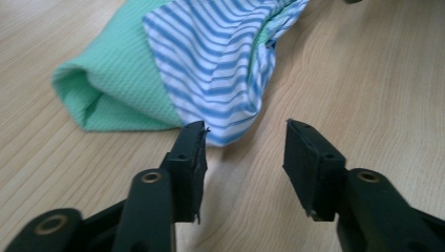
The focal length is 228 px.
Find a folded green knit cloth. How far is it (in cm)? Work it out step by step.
Position in the image: (114, 79)
Edges: (53, 75), (155, 64)
Apparent size = sqrt((155 - 53)**2 + (75 - 64)**2) = 103 px
Physical size ~ 5.8 cm
Depth = focal length * physical size / apparent size = 228 * 5.8 / 103 = 12.8 cm
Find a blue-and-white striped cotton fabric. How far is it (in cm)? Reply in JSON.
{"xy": [210, 58], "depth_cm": 16.0}
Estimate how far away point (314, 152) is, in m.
0.073
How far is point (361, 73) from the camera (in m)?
0.168
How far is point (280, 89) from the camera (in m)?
0.161
